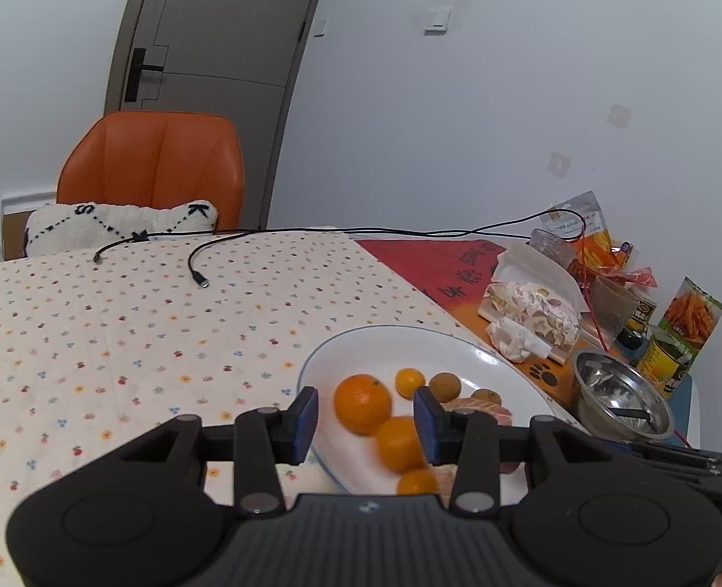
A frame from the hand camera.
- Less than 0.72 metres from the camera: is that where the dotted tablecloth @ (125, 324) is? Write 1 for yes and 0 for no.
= 1
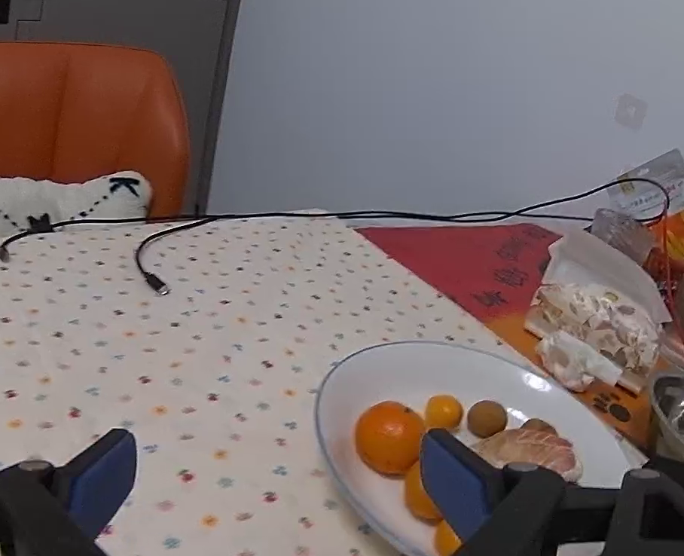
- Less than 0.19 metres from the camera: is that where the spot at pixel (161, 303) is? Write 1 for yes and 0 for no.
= 0
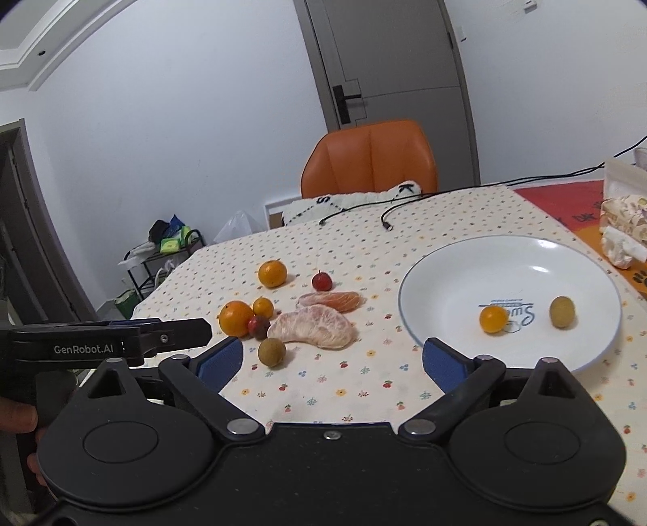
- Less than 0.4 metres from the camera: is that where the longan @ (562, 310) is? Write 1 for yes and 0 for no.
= 1
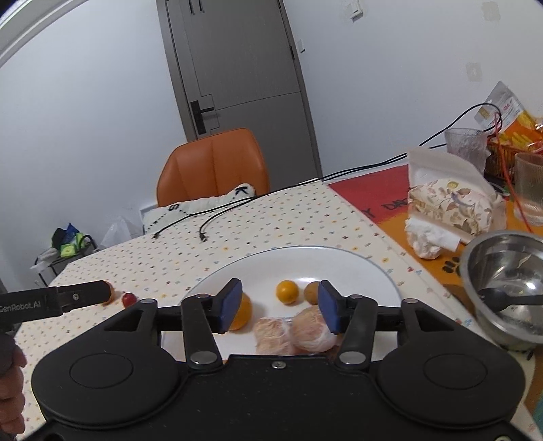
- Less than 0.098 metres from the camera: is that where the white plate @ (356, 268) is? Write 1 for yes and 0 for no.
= 0
